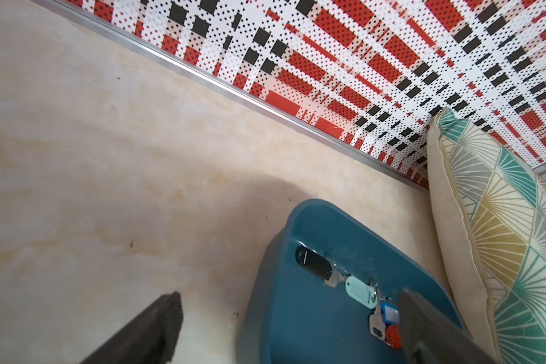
**Question:** Exercise: find the lateral displacement from the fingertips to the pillow @ (528, 290). A rough figure will do. Write numbers in words.
**Answer:** three hundred two millimetres to the right

**Question:** Looking down the gripper's axis, how far ahead of the tips is the pillow @ (528, 290)? A rough figure will do. Write numbers in words.
**Answer:** one hundred thirty-six millimetres

